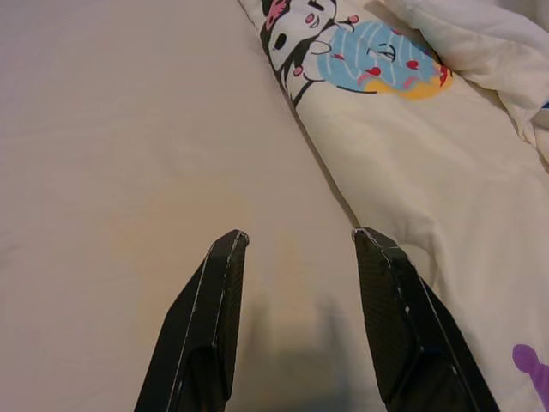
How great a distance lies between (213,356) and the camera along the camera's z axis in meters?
0.069

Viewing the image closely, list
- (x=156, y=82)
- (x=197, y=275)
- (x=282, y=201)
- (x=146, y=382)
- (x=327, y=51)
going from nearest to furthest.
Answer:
1. (x=146, y=382)
2. (x=197, y=275)
3. (x=282, y=201)
4. (x=327, y=51)
5. (x=156, y=82)

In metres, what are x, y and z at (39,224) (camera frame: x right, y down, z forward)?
(-0.187, 0.014, 0.277)

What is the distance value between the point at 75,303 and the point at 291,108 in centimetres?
24.1

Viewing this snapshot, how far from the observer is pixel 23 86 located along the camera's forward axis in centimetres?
42.0

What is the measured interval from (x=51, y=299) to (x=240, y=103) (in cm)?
23.2

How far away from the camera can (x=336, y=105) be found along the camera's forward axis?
27.7 cm

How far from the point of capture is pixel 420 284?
3.11 inches

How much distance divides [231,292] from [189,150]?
0.830 feet

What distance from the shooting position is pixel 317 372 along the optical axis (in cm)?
20.3

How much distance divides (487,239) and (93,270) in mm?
255

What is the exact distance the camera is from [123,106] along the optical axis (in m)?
0.369

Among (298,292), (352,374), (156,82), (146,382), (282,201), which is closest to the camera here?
(146,382)

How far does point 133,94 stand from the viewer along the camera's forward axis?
0.380 metres

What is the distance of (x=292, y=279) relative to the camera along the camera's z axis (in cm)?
23.5

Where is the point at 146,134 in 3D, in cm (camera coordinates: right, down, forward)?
(-12.5, -6.9, 33.6)

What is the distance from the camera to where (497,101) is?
11.48 inches

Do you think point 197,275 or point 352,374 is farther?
point 352,374

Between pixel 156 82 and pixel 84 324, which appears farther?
pixel 156 82

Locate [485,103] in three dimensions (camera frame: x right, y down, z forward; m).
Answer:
(0.170, -0.085, 0.289)

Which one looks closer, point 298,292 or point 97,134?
point 298,292

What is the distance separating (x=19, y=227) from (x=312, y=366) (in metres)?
0.246

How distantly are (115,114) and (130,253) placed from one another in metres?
0.176
